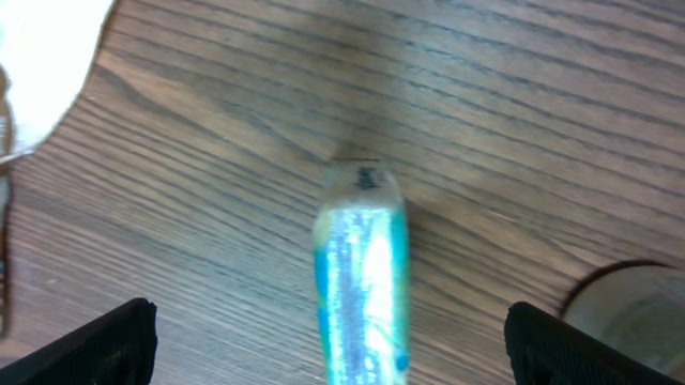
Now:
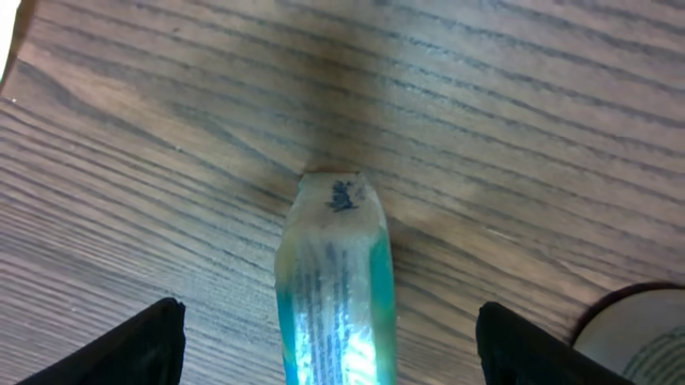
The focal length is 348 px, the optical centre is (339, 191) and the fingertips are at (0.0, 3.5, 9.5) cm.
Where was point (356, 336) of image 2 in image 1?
[377, 288]
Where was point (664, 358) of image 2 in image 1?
[637, 321]
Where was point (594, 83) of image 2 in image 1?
[584, 85]
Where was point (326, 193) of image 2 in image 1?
[353, 175]
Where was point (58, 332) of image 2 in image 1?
[119, 295]
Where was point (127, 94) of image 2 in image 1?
[185, 93]
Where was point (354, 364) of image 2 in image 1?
[375, 312]
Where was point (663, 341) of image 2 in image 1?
[635, 307]
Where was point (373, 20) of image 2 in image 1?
[392, 31]
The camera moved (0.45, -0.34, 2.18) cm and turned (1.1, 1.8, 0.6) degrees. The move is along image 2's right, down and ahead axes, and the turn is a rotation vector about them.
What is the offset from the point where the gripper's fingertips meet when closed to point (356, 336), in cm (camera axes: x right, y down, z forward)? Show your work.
Match in image 1: (377, 288)
Lens distortion: small
With the camera's turn undone = (377, 288) rotated by (-1.1, -1.8, -0.6) degrees = (367, 295)
Parallax in y = 295 - 336 = -41 px
Pixels from centre = 295 - 191 = 104 px
Depth = (focal length * move down - pixels from centre * move ahead) / parallax = (348 * (-0.34) - 104 * 2.18) / (-41) = (-118.32 - 226.72) / (-41) = -345.04 / (-41) = 8.4 cm
Right of the camera = (x - centre x) * depth / focal length = (356 - 339) * 8.4 / 348 = 0.4 cm
Down from the camera = (y - centre y) * depth / focal length = (336 - 191) * 8.4 / 348 = 3.5 cm
From the fingertips = (right, down, depth) - fingertips = (0.4, 3.5, 8.4) - (0.0, 3.5, 9.5) = (0.4, 0.0, -1.1) cm
Is that point where the fingertips would close? yes
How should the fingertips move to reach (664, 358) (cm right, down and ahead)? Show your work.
Match in image 1: (637, 321)
Lens distortion: small
With the camera's turn undone = (637, 321) rotated by (-1.1, -1.8, -0.6) degrees = (622, 322)
Parallax in x = 622 - 664 = -42 px
Pixels from centre = 622 - 339 = 283 px
Depth = (focal length * move right - pixels from centre * move ahead) / parallax = (348 * 0.45 - 283 * 2.18) / (-42) = (156.6 - 616.94) / (-42) = -460.34 / (-42) = 11.0 cm
Right of the camera = (x - centre x) * depth / focal length = (664 - 339) * 11.0 / 348 = 10.3 cm
Down from the camera = (y - centre y) * depth / focal length = (358 - 191) * 11.0 / 348 = 5.3 cm
From the fingertips = (right, down, depth) - fingertips = (10.3, 5.3, 11.0) - (0.0, 3.5, 9.5) = (10.3, 1.8, 1.5) cm
Is that point where the fingertips would close? no
